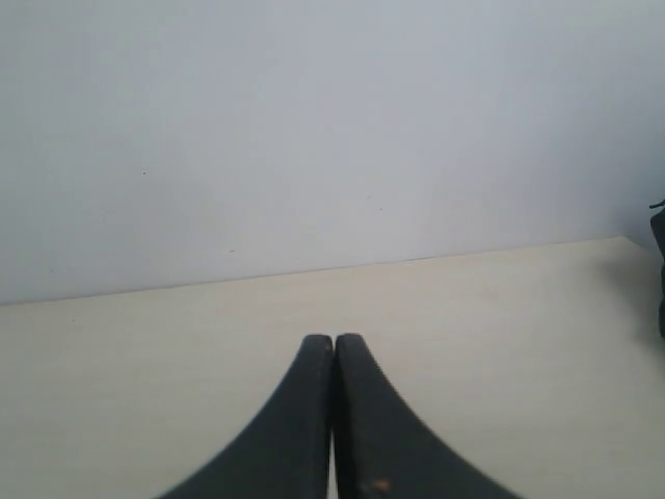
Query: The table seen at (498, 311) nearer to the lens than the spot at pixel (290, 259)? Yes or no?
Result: yes
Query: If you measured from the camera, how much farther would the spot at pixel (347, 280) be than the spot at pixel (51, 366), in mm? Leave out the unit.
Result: 130
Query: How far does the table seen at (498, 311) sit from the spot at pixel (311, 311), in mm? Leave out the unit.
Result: 216
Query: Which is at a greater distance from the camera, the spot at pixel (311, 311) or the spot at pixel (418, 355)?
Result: spot at pixel (311, 311)
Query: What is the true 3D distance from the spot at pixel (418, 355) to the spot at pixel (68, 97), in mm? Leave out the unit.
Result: 503
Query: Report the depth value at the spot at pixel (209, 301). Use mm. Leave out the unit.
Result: 664
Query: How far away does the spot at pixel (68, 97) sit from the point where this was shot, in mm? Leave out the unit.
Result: 619
